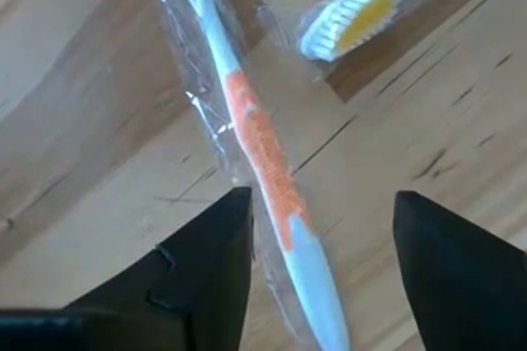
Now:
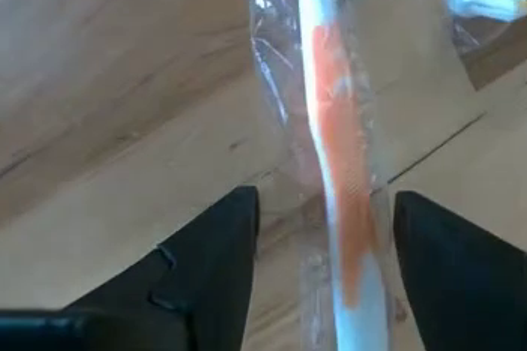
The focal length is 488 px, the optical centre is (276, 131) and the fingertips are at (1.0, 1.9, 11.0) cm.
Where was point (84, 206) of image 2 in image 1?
[97, 210]
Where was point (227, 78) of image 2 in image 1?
[173, 118]
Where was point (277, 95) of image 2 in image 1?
[207, 122]
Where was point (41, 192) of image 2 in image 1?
[70, 204]
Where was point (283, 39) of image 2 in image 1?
[202, 89]
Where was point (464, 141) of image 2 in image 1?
[345, 136]
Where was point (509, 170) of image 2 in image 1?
[382, 152]
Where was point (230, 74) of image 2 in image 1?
[174, 115]
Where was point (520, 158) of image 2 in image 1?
[387, 143]
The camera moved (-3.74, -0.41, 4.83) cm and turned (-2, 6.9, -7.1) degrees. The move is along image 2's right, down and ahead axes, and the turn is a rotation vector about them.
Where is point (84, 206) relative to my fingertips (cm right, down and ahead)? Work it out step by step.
In image 1: (97, 210)
Lens distortion: small
Without the rotation = (97, 210) rotated by (2, -6.9, 7.1) degrees = (20, 169)
Parallax in x = 20 - 84 = -64 px
Pixels from centre = 20 - 276 = -256 px
Depth = (focal length * move right - pixels from centre * move ahead) / parallax = (488 * (-3.74) - (-256) * 4.83) / (-64) = (-1825.12 - (-1236.48)) / (-64) = -588.64 / (-64) = 9.2 cm
Right of the camera = (x - centre x) * depth / focal length = (84 - 276) * 9.2 / 488 = -3.6 cm
Down from the camera = (y - centre y) * depth / focal length = (206 - 131) * 9.2 / 488 = 1.4 cm
From the fingertips = (right, down, depth) - fingertips = (-3.6, 1.4, 9.2) - (1.0, 1.9, 11.0) = (-4.6, -0.5, -1.8) cm
Between the fingers? maybe
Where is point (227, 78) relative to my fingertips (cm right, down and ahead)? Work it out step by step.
In image 1: (173, 118)
Lens distortion: small
Without the rotation = (173, 118) rotated by (2, -6.9, 7.1) degrees = (113, 83)
Parallax in x = 113 - 227 = -114 px
Pixels from centre = 113 - 276 = -163 px
Depth = (focal length * move right - pixels from centre * move ahead) / parallax = (488 * (-3.74) - (-163) * 4.83) / (-114) = (-1825.12 - (-787.29)) / (-114) = -1037.83 / (-114) = 9.1 cm
Right of the camera = (x - centre x) * depth / focal length = (227 - 276) * 9.1 / 488 = -0.9 cm
Down from the camera = (y - centre y) * depth / focal length = (78 - 131) * 9.1 / 488 = -1.0 cm
From the fingertips = (right, down, depth) - fingertips = (-0.9, -1.0, 9.1) - (1.0, 1.9, 11.0) = (-1.9, -2.9, -1.9) cm
Between the fingers? no
